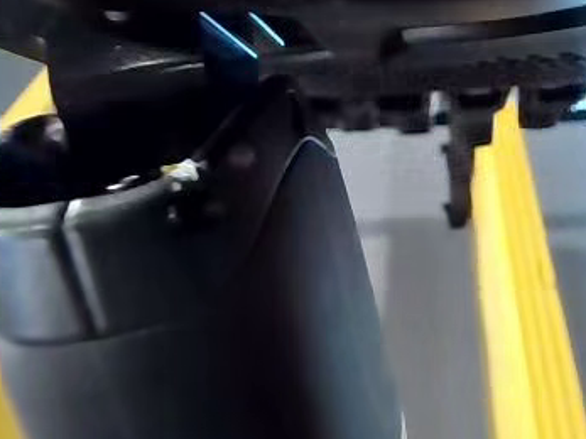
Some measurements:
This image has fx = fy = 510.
What's the straight distance from pixel x=328, y=53 over to pixel x=348, y=279? Report lengths in cm. Return JSON.
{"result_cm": 3.4}
What is the distance between the camera and pixel x=296, y=10? Report lengths in cm. Return JSON.
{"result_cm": 6.1}
Now find how far pixel x=287, y=287 is from pixel x=296, y=10. Report lengths in cm. Return JSON.
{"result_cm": 3.4}
